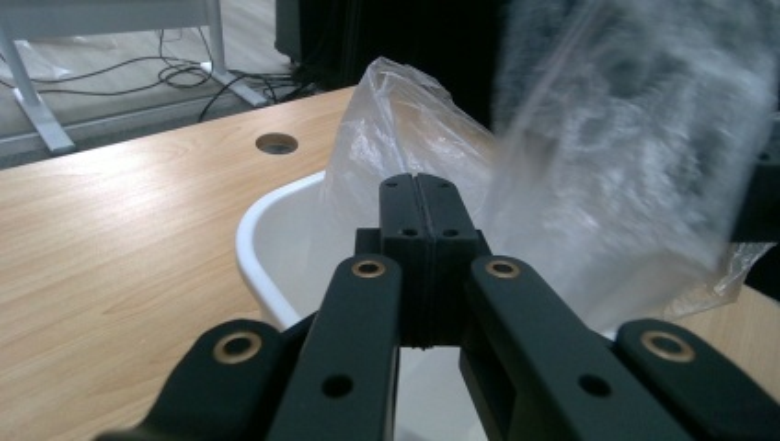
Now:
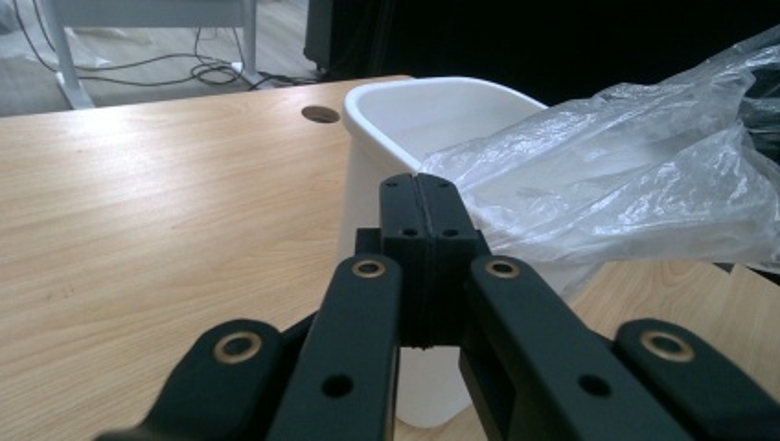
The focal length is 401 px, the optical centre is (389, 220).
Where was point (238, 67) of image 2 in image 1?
[207, 66]
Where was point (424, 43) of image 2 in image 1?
[396, 31]
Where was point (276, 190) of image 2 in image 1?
[227, 246]
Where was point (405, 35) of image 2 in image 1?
[376, 25]
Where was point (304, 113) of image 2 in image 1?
[259, 143]
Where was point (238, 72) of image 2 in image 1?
[208, 72]
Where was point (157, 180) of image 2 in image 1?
[92, 252]
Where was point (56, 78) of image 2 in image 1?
[13, 94]
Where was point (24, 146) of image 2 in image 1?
out of view
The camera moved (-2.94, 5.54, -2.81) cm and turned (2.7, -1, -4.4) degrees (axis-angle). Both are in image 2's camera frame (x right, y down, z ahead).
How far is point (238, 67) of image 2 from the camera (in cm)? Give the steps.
In image 1: (207, 66)
Lens distortion: small
With the camera's turn undone = (207, 66) rotated by (-2.7, 1, 4.4) degrees = (230, 76)
Parallax in y = 76 − 67 = 9 px, too small to triangulate
Depth by eye ≈ 201.7 cm
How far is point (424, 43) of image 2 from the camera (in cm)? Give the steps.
In image 1: (396, 31)
Lens distortion: small
With the camera's turn undone = (396, 31) rotated by (-2.7, 1, 4.4) degrees = (416, 55)
Parallax in y = 55 − 43 = 12 px
Pixels from centre = 55 − 220 = -165 px
Depth = (focal length × move down − pixels from centre × move ahead) ÷ parallax = (401 × 5.54 − (-165) × (-2.81)) ÷ 12 = (2221.54 − 463.65) ÷ 12 = 1757.89 ÷ 12 = 146.5 cm
